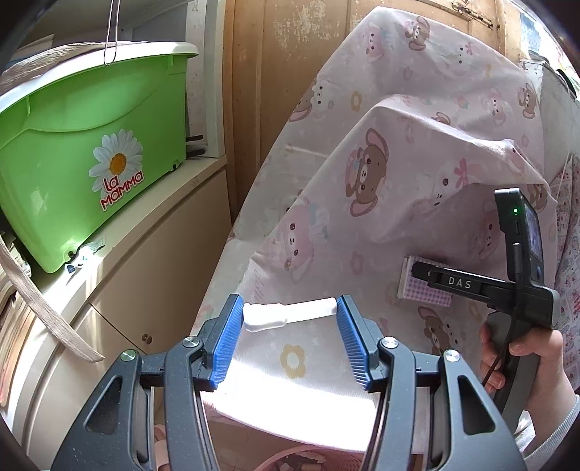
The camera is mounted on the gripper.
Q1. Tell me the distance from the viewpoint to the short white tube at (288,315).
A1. 4.8 in

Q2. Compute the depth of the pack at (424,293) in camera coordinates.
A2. 8.9 in

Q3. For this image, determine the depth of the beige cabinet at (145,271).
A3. 13.1 in

